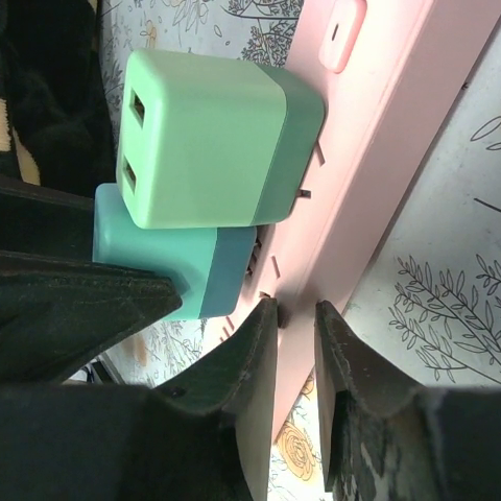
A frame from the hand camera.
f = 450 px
**Question:** Within the frame, could more equal-width items be lined up side by side to the left of the pink power strip than to its right?
**Answer:** yes

**Question:** If the gripper were directly over the pink power strip but should be over the teal plug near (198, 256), which way should it shift to correct the error, right or left?
**Answer:** left

**Question:** A horizontal line sweeps down the photo from the top edge. Which of the pink power strip or the teal plug does it touch first?
**Answer:** the pink power strip

**Question:** With pixel rows counted downward from the top edge, which has the smaller row number, the pink power strip or the teal plug?
**Answer:** the pink power strip

